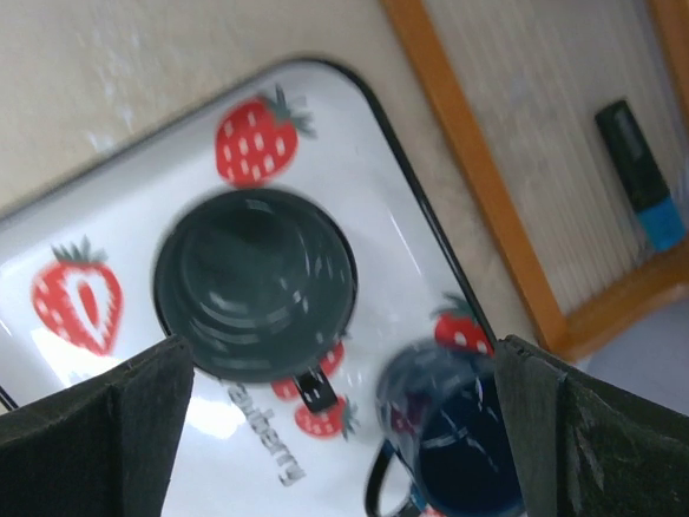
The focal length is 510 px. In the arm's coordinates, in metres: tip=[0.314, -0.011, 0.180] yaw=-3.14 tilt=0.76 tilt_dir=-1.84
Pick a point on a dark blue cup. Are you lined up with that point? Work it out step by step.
Dark blue cup: pixel (438, 401)
Going straight down, the gripper lands at: (279, 272)
Error right in the image ≈ 0.072 m
Error up in the image ≈ -0.060 m
Image right, in the arm's axes = (cos(yaw), sin(yaw)) = (cos(-3.14), sin(-3.14)) = (-1.000, -0.002)
Image up, in the arm's axes = (-sin(yaw), cos(yaw)) = (0.002, -1.000)
Move = error right · image right + error up · image up = 0.072 · (-1.000, -0.002) + (-0.060) · (0.002, -1.000) = (-0.072, 0.060) m
New position = tip + move = (0.314, -0.011) + (-0.072, 0.060) = (0.242, 0.049) m
Distance to move = √((-0.072)² + 0.060²) = 0.094 m
Lined up (within 0.02 m)? 0.094 ≥ 0.02, so no
